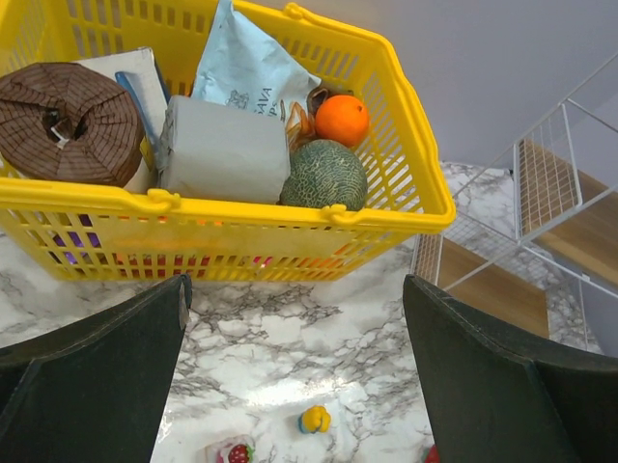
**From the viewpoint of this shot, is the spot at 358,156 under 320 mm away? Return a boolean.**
False

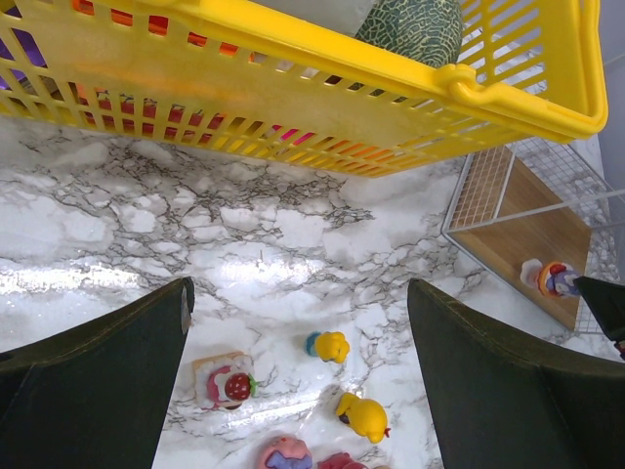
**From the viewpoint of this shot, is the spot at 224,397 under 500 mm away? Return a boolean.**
True

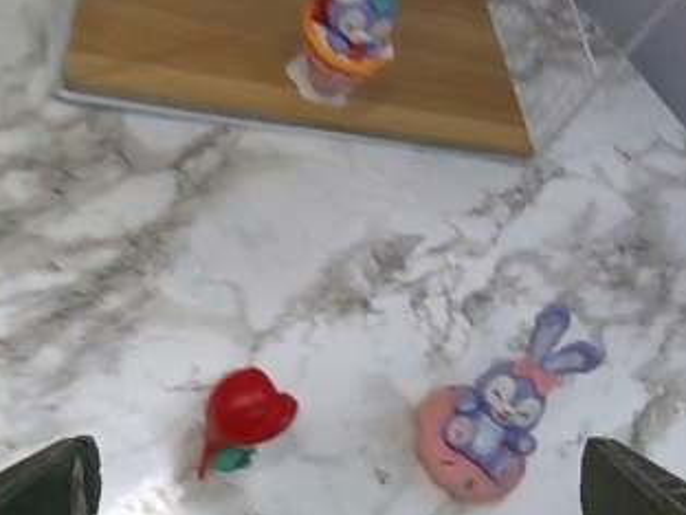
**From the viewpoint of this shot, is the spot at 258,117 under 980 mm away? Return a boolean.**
True

